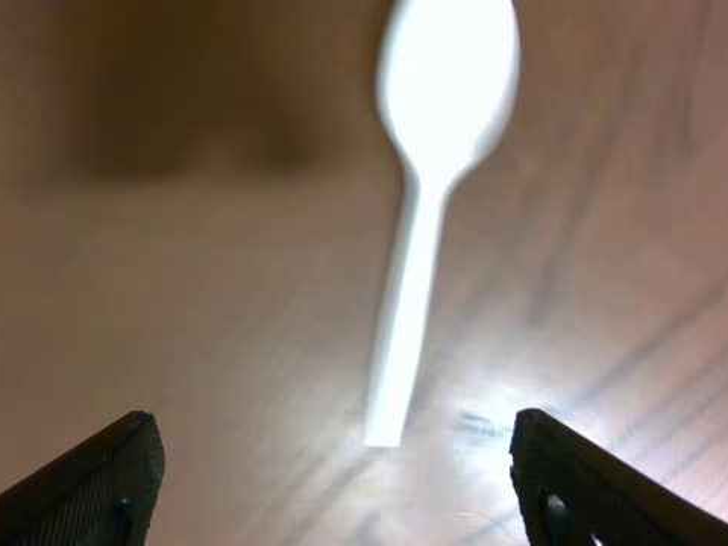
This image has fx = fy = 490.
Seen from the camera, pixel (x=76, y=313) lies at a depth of 17.3 centimeters.
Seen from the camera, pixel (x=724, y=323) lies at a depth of 19.4 centimeters.
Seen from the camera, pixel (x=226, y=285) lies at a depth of 17.6 centimeters.
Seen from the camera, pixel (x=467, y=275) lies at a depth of 18.2 centimeters.
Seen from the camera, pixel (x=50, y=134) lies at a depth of 16.0 centimeters.
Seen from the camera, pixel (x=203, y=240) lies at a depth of 17.2 centimeters.
